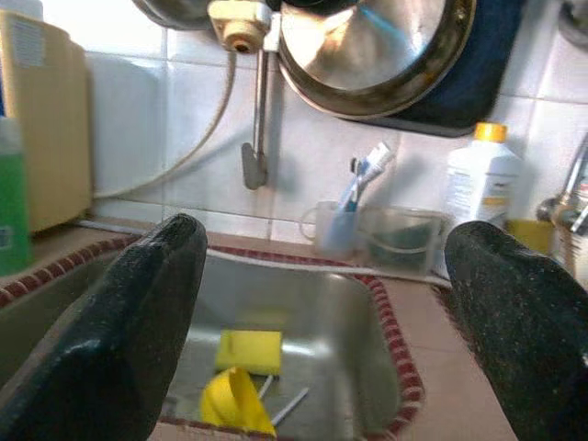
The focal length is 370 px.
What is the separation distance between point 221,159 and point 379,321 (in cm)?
36.0

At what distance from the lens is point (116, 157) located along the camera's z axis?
628 millimetres

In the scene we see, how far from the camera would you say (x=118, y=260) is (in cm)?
7.2

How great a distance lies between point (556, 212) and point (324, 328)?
1.291 ft

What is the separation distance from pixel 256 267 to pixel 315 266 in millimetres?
88

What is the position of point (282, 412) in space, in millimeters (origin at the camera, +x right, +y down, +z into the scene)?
(-16, 249, 470)

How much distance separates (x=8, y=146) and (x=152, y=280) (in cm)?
43.2

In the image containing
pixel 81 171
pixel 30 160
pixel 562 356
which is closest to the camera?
pixel 562 356

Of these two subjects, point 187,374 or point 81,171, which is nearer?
point 187,374

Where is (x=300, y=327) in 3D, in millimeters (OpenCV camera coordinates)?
(9, 172, 572)

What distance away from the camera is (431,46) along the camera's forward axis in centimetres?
46.3

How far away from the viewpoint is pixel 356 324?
51.0 centimetres

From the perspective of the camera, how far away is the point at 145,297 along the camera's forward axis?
64 mm

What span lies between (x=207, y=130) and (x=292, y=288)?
0.895 ft

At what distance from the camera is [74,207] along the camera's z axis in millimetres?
575

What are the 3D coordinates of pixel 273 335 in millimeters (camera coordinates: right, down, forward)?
(-34, 183, 568)

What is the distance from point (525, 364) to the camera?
68 millimetres

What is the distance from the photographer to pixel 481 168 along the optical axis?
19.37 inches

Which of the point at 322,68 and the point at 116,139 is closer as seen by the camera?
the point at 322,68

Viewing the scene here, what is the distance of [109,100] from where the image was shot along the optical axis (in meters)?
0.608

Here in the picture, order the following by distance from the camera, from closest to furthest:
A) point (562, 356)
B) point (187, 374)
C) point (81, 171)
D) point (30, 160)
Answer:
1. point (562, 356)
2. point (30, 160)
3. point (187, 374)
4. point (81, 171)

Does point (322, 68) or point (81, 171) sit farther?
point (81, 171)

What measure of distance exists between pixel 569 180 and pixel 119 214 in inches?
28.70
